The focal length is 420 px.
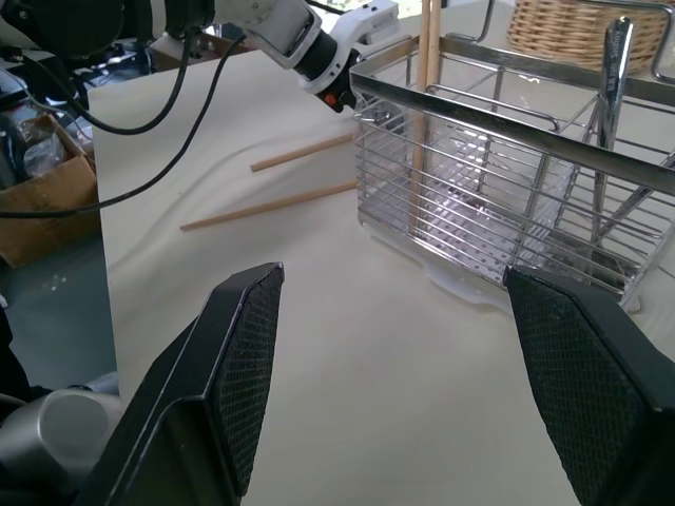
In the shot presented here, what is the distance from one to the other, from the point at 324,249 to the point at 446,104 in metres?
0.17

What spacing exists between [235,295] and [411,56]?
0.912 feet

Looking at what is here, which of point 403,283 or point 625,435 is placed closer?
point 625,435

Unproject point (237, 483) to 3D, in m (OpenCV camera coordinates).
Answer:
(-0.015, 0.037, 0.066)

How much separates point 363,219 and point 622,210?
19.6cm

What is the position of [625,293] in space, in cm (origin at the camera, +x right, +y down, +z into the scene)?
(16.9, 2.4, 23.7)

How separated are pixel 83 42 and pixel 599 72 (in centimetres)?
30.9

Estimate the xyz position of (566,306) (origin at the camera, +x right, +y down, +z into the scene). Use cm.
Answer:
(4.2, 1.0, 7.3)

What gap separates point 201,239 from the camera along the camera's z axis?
0.37m

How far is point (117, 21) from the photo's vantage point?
0.26 metres

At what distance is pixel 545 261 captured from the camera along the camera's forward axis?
267 mm

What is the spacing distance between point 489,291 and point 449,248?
4.4 centimetres

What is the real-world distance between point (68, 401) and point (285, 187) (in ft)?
0.91

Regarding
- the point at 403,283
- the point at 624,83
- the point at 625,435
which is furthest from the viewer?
the point at 403,283

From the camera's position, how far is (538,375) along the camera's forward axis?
0.08 meters

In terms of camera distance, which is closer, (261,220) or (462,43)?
(462,43)

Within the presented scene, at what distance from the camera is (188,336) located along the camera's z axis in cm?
6.6

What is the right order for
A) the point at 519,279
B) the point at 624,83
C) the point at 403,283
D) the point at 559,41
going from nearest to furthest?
the point at 519,279 < the point at 624,83 < the point at 403,283 < the point at 559,41

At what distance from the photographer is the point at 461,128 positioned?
0.707 feet

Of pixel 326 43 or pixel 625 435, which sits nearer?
pixel 625 435

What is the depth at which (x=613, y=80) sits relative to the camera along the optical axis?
0.737 feet

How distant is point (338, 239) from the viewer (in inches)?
13.91

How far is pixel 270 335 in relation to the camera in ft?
0.28
